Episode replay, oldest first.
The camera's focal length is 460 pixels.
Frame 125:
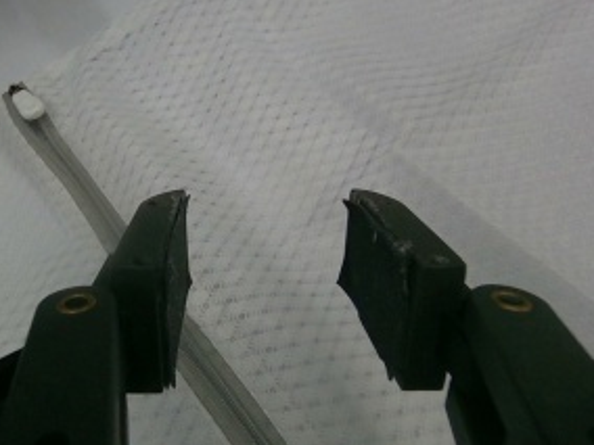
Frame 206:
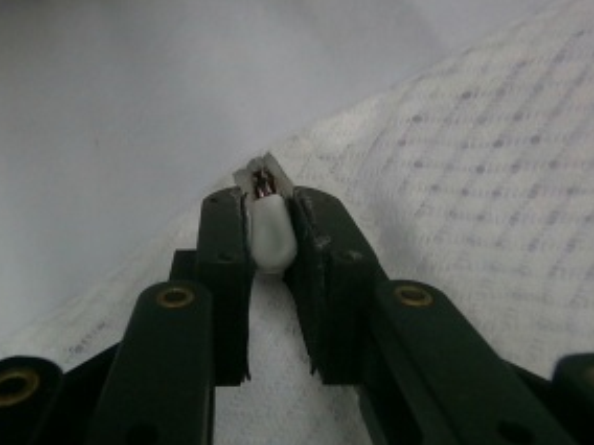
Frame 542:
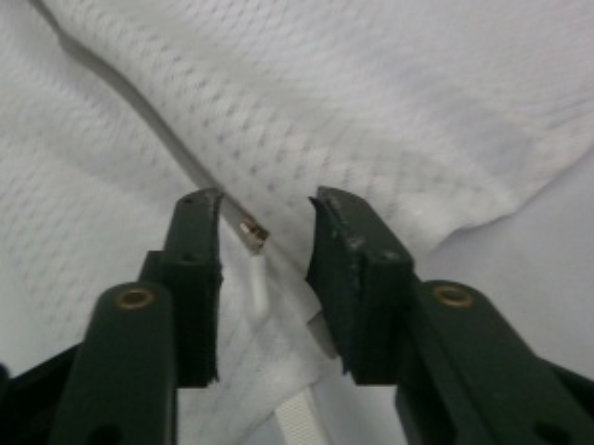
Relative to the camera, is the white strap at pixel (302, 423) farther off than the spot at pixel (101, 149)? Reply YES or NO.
NO
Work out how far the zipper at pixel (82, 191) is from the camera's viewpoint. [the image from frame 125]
18.1 cm
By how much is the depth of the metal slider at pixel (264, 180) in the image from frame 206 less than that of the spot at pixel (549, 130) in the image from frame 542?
4.9 cm
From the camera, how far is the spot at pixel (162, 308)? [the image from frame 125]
7.1 cm
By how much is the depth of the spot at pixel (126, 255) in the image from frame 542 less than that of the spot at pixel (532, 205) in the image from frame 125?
2.8 cm
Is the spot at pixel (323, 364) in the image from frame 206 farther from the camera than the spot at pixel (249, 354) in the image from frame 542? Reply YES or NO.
NO
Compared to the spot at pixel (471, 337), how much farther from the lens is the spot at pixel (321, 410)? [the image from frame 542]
5.8 cm
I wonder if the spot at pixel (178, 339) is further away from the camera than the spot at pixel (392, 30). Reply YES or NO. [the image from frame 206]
NO
